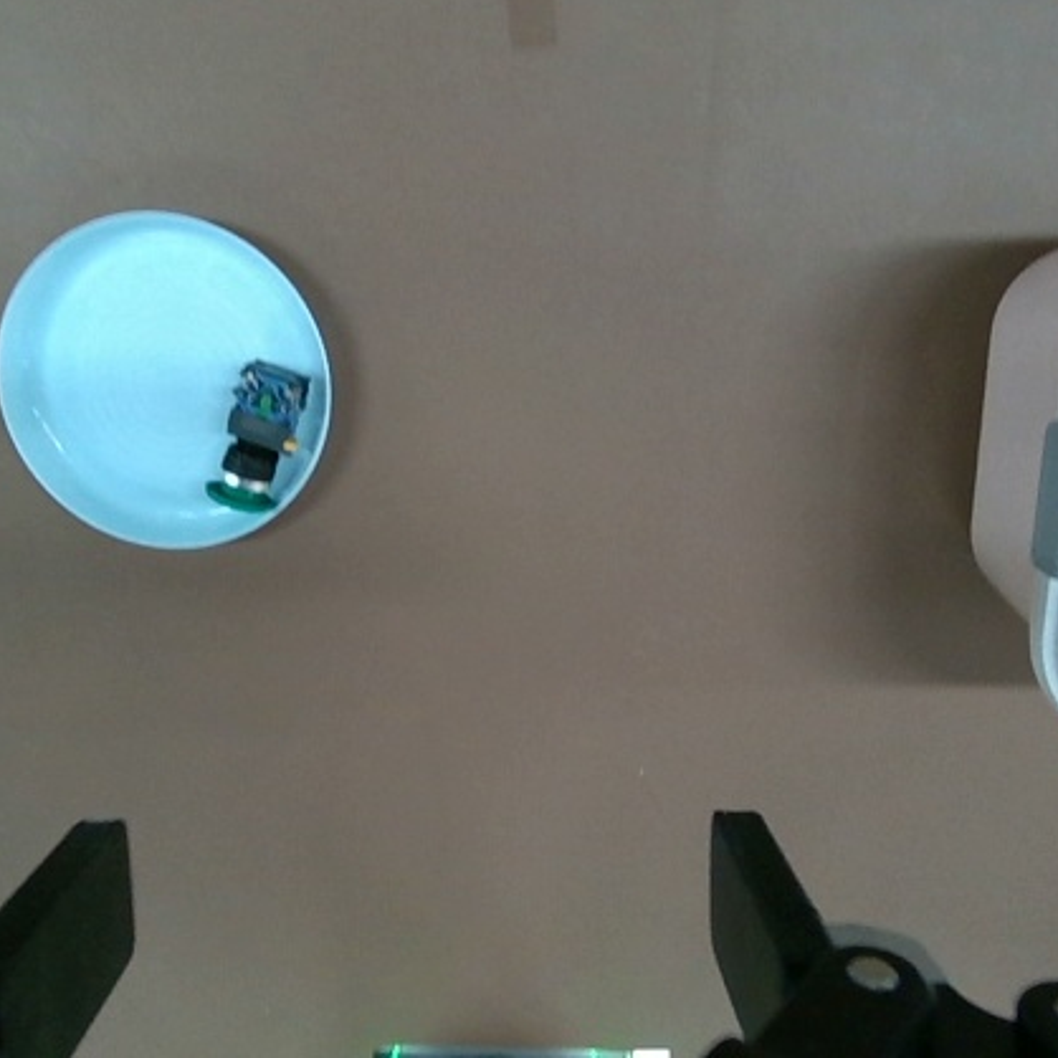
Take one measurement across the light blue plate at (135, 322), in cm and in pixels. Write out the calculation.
Actual span ≈ 18.5 cm
Edges: (163, 213), (163, 547)
Span in the image = 547 − 213 = 334 px
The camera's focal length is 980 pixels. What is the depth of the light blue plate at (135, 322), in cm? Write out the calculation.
Depth = focal length × actual span / span in the image = 980 × 18.5 / 334 = 54.3 cm
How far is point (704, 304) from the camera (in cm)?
52.5
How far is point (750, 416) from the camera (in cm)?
53.9
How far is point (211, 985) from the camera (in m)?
0.648
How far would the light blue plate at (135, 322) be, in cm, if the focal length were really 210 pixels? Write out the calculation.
Depth = focal length × actual span / span in the image = 210 × 18.5 / 334 = 11.6 cm
